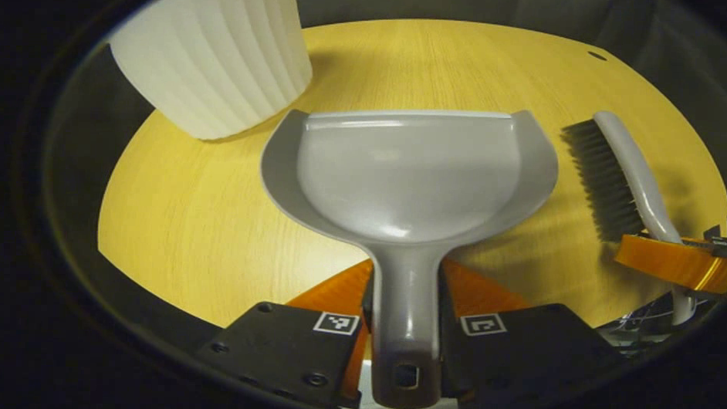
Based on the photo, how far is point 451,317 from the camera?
77 millimetres

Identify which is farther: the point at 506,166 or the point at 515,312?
the point at 506,166

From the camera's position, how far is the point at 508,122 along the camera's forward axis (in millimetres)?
166

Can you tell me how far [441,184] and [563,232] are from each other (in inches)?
3.82

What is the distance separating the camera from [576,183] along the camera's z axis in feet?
0.449

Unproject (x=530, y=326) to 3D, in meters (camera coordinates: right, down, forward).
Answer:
(0.052, 0.050, 0.058)

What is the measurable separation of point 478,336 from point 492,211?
107 mm

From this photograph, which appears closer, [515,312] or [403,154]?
[515,312]

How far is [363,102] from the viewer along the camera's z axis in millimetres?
214

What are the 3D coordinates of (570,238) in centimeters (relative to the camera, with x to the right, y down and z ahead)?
(13.9, 3.2, 12.2)

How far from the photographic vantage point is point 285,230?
16.8 cm

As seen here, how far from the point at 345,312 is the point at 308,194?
0.108 meters

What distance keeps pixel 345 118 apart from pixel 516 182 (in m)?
0.148

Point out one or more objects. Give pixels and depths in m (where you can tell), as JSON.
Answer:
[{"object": "white ribbed garbage bin", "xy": [218, 71]}, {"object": "yellow worktop", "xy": [211, 237]}, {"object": "grey dustpan", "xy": [410, 177], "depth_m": 0.168}]

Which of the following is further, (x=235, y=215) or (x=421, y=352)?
(x=235, y=215)

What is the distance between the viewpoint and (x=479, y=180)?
15.7 cm

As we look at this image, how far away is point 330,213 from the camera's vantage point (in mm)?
167

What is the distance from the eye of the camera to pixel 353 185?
0.570ft
